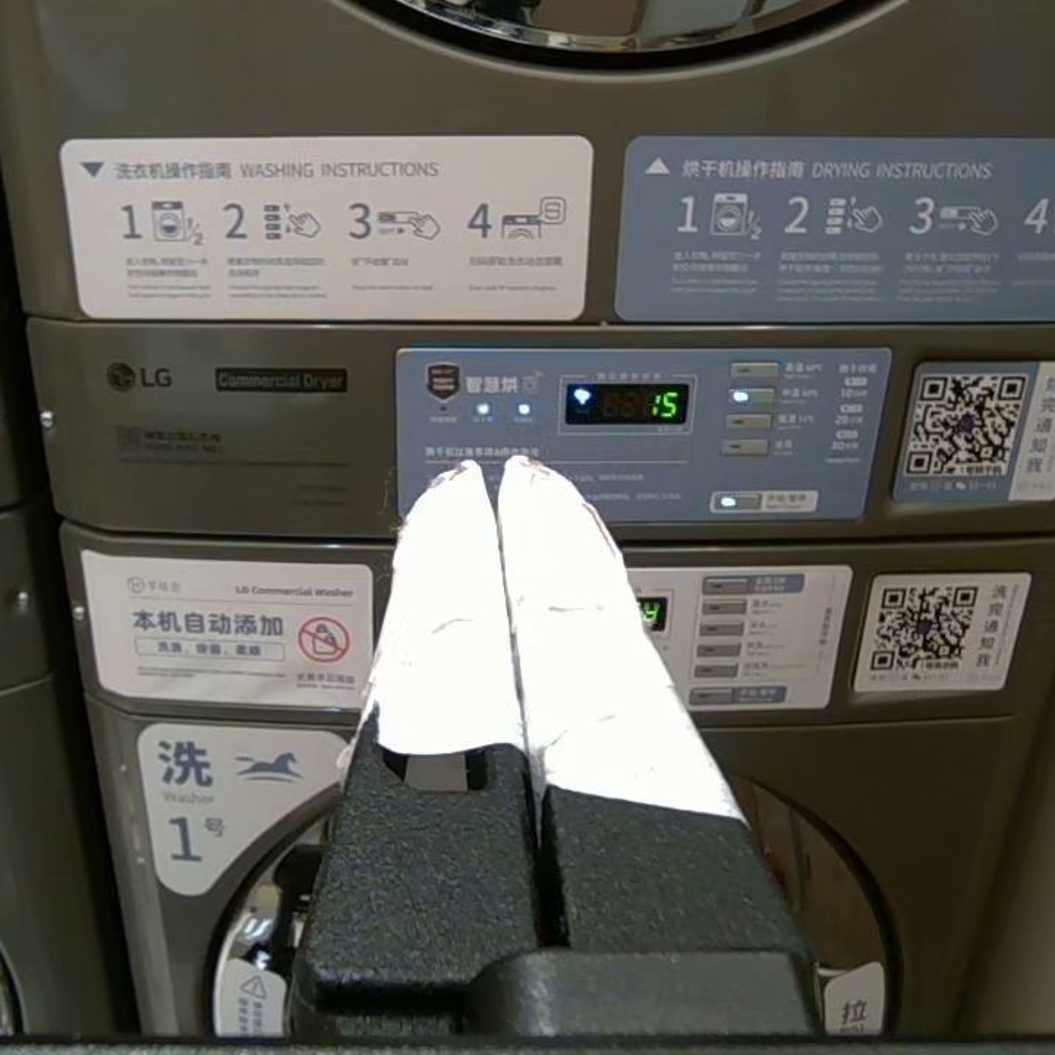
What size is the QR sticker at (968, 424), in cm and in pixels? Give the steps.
Actual size ~ 6.7 cm
Endpoints: (909, 424), (1019, 424)
Size in the image = 1019 - 909 = 110 px
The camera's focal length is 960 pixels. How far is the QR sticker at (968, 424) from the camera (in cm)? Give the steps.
Depth = focal length * actual size / size in the image = 960 * 6.7 / 110 = 58.5 cm
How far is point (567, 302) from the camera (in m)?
0.523
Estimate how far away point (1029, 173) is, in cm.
50.3
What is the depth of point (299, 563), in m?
0.595
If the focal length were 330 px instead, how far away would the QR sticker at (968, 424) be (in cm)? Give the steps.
Depth = focal length * actual size / size in the image = 330 * 6.7 / 110 = 20.1 cm
